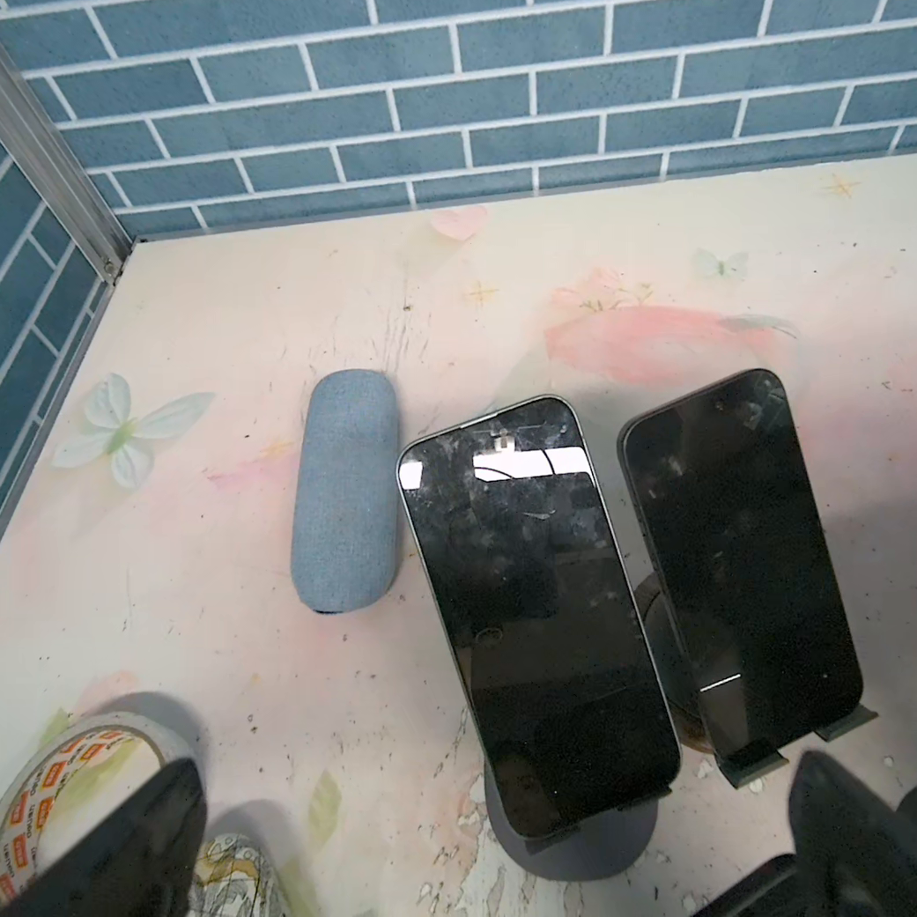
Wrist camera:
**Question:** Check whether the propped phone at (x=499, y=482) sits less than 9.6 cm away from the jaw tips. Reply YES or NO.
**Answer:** NO.

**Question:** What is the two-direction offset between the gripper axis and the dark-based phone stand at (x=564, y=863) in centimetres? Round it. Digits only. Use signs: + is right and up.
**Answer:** [4, -19]

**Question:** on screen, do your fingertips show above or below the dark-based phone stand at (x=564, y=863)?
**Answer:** Above.

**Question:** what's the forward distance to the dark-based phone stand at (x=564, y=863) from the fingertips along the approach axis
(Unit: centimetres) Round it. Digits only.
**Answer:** 10

